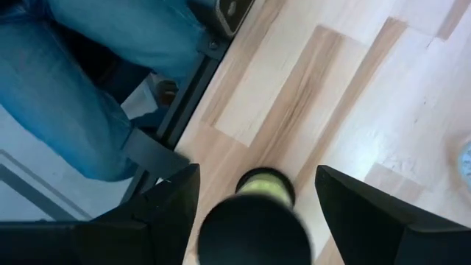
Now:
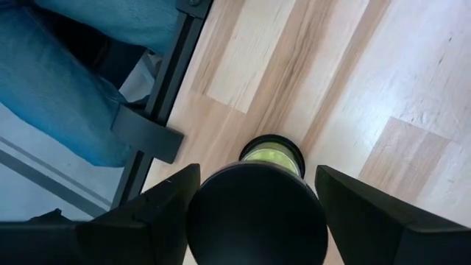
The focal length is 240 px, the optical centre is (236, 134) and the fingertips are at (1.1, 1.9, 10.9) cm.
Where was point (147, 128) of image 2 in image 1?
[156, 151]
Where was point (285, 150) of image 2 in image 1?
[280, 183]
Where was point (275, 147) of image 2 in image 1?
[271, 179]
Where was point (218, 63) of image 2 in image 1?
[228, 100]
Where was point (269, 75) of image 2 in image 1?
[272, 115]
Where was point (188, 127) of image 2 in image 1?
[194, 154]
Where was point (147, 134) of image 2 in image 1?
[155, 156]
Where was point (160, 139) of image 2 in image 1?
[167, 162]
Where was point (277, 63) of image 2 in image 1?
[280, 106]
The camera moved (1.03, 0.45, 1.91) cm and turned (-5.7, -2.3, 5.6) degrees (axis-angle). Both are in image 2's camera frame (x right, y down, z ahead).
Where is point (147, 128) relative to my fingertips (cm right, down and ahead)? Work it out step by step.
In image 1: (156, 151)
Lens distortion: small
With the camera's turn undone = (156, 151) rotated by (5.7, 2.3, -5.6) degrees = (168, 134)
Shift in x = 168 - 147 = 21 px
Pixels from centre = 168 - 236 = -68 px
Depth = (focal length · move right - pixels from centre · move ahead) / shift = (240 · 1.03 - (-68) · 1.91) / 21 = (247.2 - (-129.88)) / 21 = 377.08 / 21 = 18.0 cm
Right of the camera = (x - centre x) · depth / focal length = (147 - 236) · 18.0 / 240 = -6.7 cm
Down from the camera = (y - centre y) · depth / focal length = (128 - 134) · 18.0 / 240 = -0.5 cm
Offset = (right, down, depth) - fingertips = (-6.7, -0.5, 18.0) - (1.1, 1.9, 10.9) = (-7.8, -2.4, 7.1) cm
Would closing now pinch that exact spot? no
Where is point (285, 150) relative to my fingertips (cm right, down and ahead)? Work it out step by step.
In image 1: (280, 183)
Lens distortion: small
With the camera's turn undone = (280, 183) rotated by (5.7, 2.3, -5.6) degrees = (293, 154)
Shift in x = 293 - 285 = 8 px, too small to triangulate
Depth by eye ≈ 16.2 cm
Right of the camera = (x - centre x) · depth / focal length = (285 - 236) · 16.2 / 240 = 3.3 cm
Down from the camera = (y - centre y) · depth / focal length = (150 - 134) · 16.2 / 240 = 1.1 cm
Offset = (right, down, depth) - fingertips = (3.3, 1.1, 16.2) - (1.1, 1.9, 10.9) = (2.2, -0.8, 5.3) cm
Would closing now pinch that exact spot? no
